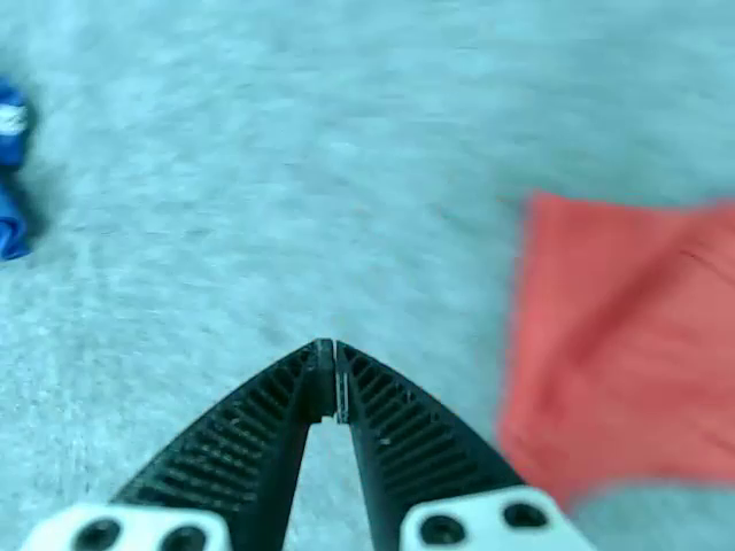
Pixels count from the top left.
Pixel (x=171, y=388) lies at a distance from the red shirt near (x=626, y=357) of about 8 inches.
Pixel (x=694, y=260) has a depth from the camera of 10 inches.
Seen from the camera, pixel (x=322, y=169) lies at a depth of 9 inches.
The distance from the camera to the red shirt near (x=626, y=357) is 10 inches.
